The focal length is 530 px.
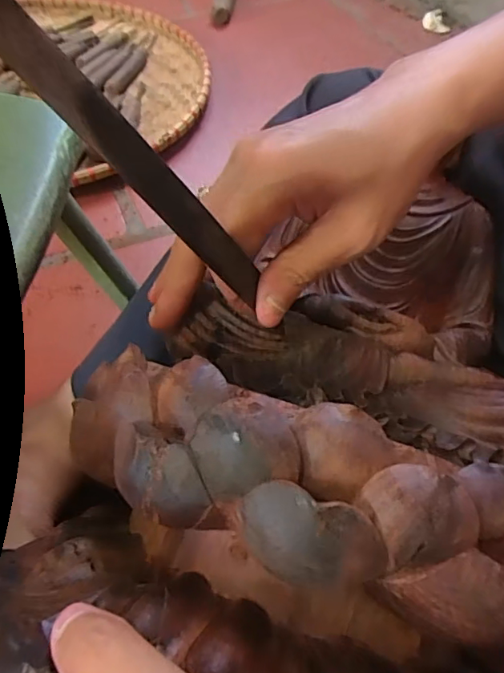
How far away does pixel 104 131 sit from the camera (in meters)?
0.147

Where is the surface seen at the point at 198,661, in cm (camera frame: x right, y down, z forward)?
(-1.6, 9.8, 16.4)

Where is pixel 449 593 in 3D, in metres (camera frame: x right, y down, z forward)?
(0.059, 0.077, 0.164)

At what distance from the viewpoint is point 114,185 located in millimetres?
609

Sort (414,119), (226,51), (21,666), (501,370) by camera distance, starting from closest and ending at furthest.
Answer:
1. (21,666)
2. (414,119)
3. (501,370)
4. (226,51)

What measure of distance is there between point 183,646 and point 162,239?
459 mm

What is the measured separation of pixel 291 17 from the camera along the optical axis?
86.9 cm

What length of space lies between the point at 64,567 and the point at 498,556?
0.508ft

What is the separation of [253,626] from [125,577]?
5.2cm

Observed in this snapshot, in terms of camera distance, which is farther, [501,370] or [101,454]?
[501,370]

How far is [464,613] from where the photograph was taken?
0.163m

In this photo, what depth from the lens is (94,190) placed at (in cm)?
60.3

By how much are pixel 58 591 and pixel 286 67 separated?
78.4 centimetres

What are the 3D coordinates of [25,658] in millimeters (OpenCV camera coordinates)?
(-71, 101, 170)

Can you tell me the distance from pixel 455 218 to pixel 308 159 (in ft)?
0.501

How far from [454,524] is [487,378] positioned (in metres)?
0.112

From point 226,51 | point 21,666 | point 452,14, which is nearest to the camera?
point 21,666

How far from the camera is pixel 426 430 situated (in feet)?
0.759

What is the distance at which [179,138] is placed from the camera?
25.41 inches

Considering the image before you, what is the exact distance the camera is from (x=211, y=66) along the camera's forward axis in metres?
0.745

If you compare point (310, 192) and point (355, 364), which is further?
point (355, 364)

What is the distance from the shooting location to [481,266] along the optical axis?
327mm

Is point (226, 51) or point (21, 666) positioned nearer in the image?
point (21, 666)
